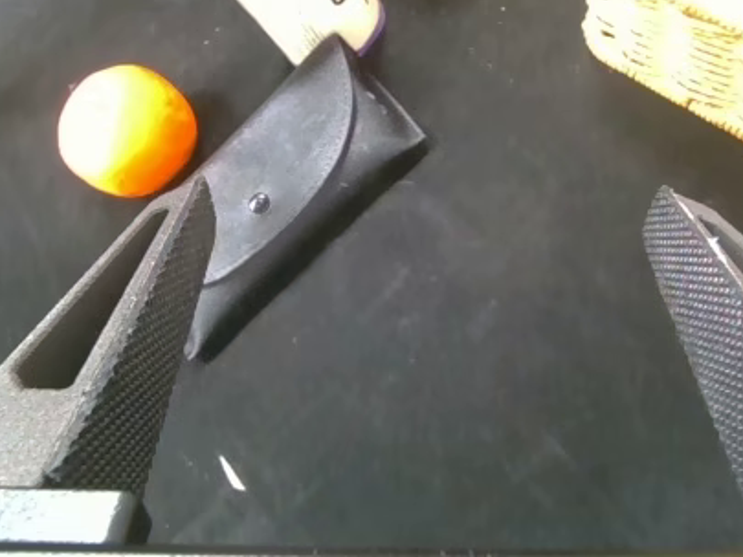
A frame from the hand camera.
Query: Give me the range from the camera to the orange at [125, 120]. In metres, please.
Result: Roughly 0.321 m.
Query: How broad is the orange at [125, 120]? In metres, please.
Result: I'd estimate 0.072 m.
